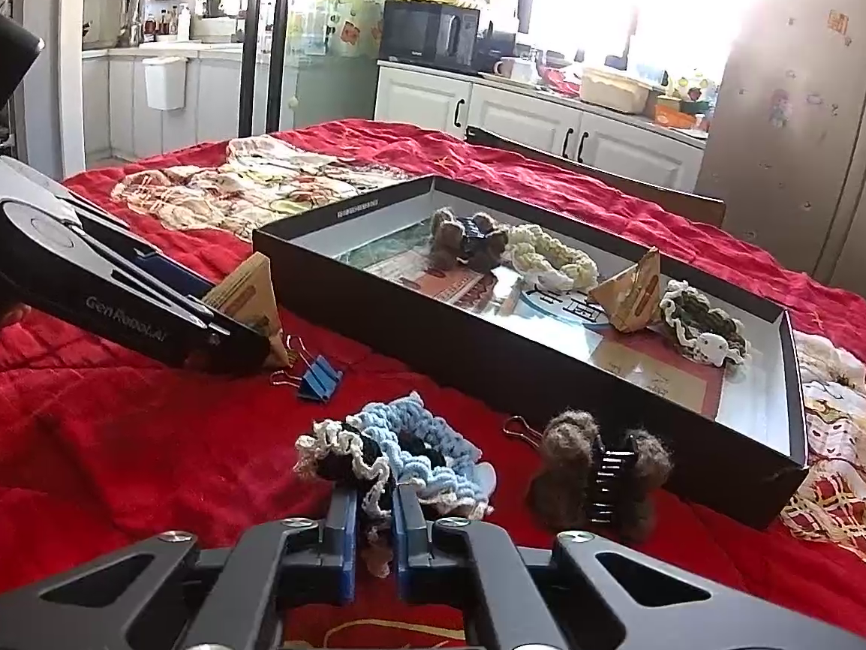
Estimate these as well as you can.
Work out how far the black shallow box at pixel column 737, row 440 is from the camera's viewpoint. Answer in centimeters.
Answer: Looks like 19.6 cm.
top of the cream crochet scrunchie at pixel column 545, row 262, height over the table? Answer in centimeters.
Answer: Its top is 3.4 cm up.
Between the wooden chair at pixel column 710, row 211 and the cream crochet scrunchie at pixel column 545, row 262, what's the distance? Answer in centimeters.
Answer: Around 53.8 cm, point to point.
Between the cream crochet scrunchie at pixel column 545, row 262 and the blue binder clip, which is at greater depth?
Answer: The cream crochet scrunchie, it's more distant.
